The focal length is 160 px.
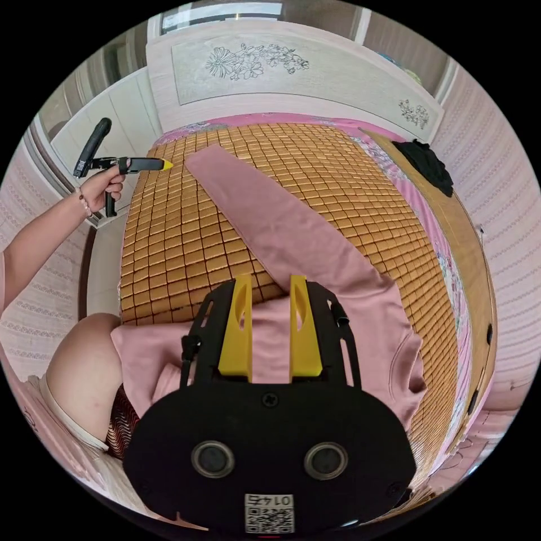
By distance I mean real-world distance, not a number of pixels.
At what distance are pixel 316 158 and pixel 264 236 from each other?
33.9 centimetres

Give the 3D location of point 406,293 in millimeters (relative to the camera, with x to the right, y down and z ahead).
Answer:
(314, 38, 285)

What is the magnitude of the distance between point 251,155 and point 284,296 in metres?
0.39

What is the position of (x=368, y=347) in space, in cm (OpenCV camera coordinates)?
(17.6, 12.7, 23.7)

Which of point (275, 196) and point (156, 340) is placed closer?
point (156, 340)

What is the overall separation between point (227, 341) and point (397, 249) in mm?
430

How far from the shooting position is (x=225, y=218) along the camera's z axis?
29.5cm

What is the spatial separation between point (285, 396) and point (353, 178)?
1.718 feet

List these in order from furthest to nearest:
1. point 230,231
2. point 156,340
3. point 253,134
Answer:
point 253,134
point 230,231
point 156,340

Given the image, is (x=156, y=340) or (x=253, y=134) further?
(x=253, y=134)

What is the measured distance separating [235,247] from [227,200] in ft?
0.38

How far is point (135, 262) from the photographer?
0.845 ft

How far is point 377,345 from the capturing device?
238 millimetres

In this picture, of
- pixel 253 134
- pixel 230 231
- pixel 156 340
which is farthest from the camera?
pixel 253 134

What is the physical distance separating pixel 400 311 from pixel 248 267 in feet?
1.04

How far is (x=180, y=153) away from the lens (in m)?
0.37

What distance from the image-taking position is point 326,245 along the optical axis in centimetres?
29.0

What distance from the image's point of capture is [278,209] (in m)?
0.31

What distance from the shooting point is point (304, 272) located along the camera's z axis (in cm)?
27.0

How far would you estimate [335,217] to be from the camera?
0.32m

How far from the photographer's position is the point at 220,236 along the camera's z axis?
28.3cm

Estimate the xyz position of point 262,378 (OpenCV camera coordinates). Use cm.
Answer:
(-1.3, 16.0, 21.7)

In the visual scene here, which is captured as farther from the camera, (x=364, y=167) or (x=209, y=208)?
(x=364, y=167)
